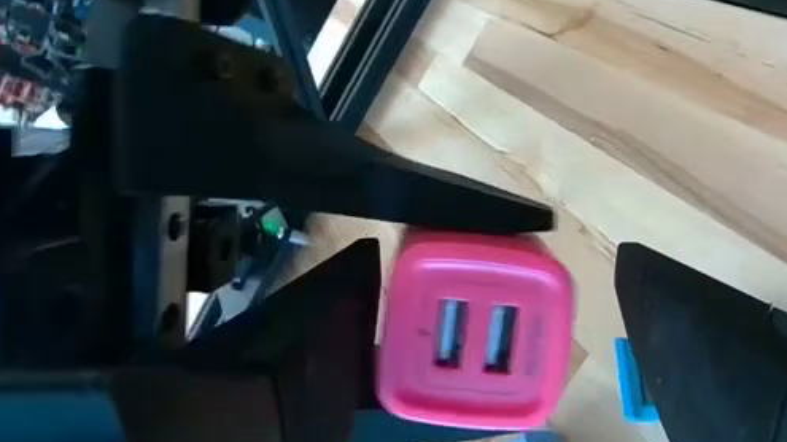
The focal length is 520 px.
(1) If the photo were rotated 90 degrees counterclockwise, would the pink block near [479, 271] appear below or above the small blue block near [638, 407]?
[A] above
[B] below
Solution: [B]
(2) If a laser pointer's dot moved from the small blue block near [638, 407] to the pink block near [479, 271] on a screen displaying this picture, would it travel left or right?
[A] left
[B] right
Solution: [A]
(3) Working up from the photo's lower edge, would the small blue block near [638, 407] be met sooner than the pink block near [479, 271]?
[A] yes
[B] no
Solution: [A]
